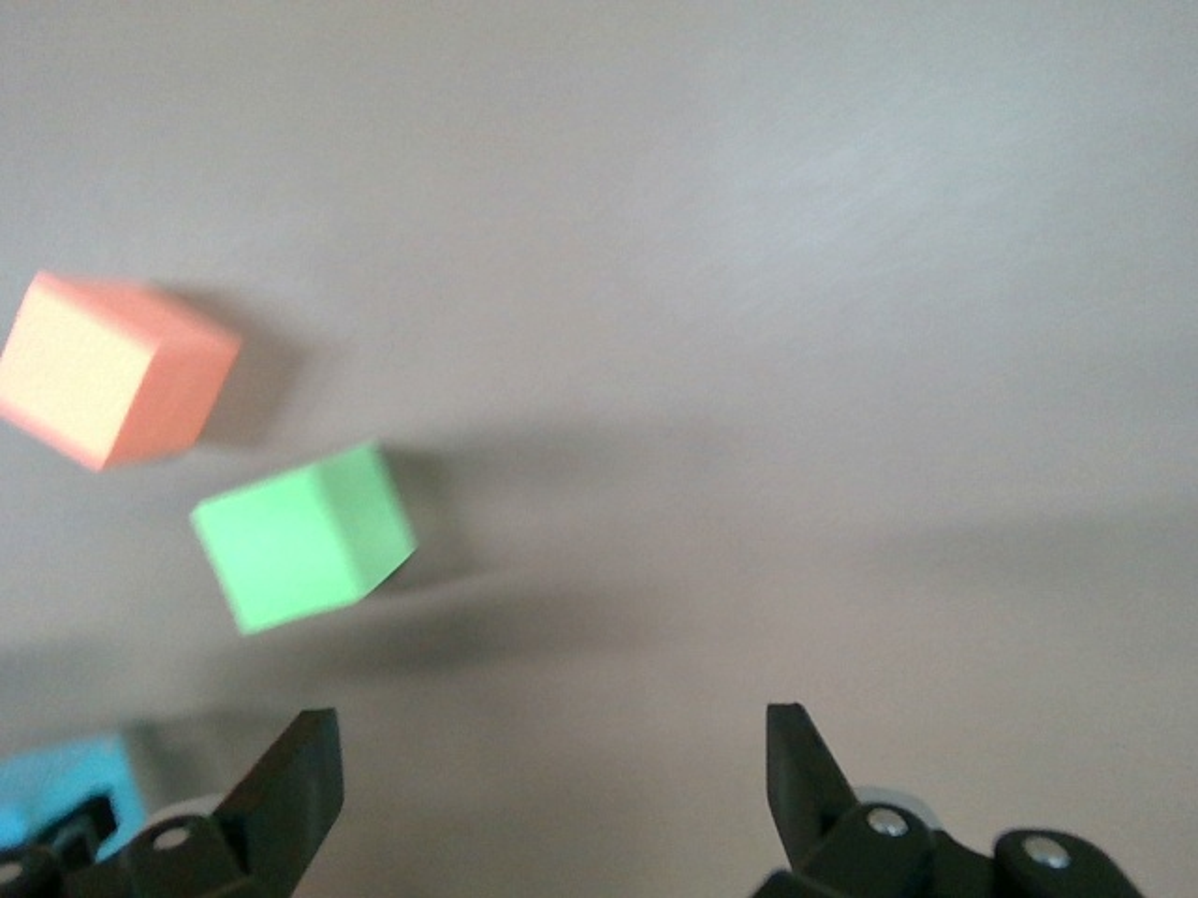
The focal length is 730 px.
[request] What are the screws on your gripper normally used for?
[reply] They are used to fasten parts together.
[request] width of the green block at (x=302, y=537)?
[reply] around 61 mm
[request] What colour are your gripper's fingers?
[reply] Black.
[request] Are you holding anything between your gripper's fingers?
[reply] No, nothing.
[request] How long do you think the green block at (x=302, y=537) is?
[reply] around 89 mm
